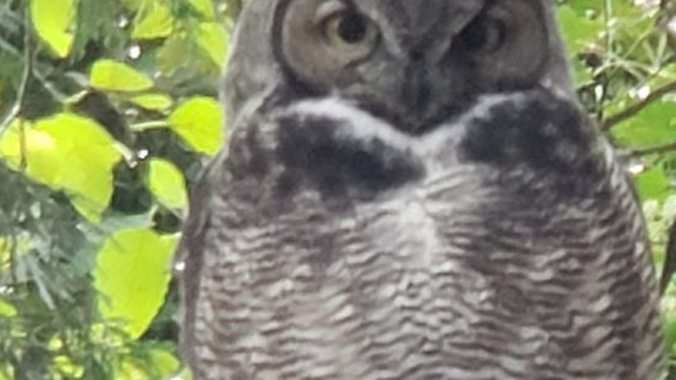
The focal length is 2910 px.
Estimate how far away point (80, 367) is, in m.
1.627
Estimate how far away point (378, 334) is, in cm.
142.4
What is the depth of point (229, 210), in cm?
146.7
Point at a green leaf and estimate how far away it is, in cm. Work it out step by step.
Position in the image: (65, 156)
Endpoints: (5, 130), (111, 178)
Apparent size = sqrt((111 - 5)^2 + (178 - 130)^2) = 116 px
Real size ≈ 6.5 cm
Distance = focal length * real size / apparent size = 2910 * 6.5 / 116 = 163.1 cm
